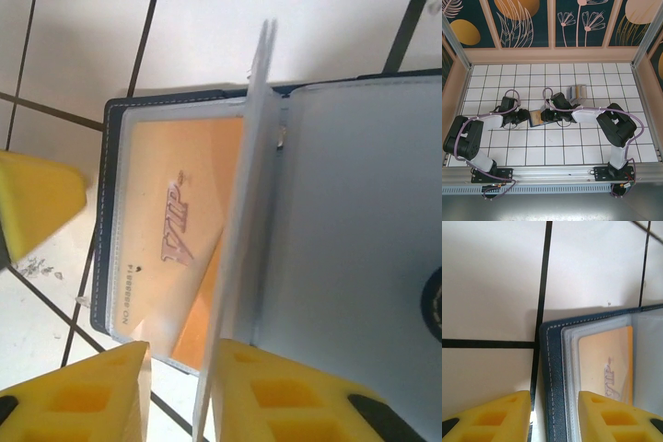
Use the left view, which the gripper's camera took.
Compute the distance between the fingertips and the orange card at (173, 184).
About 0.063 m
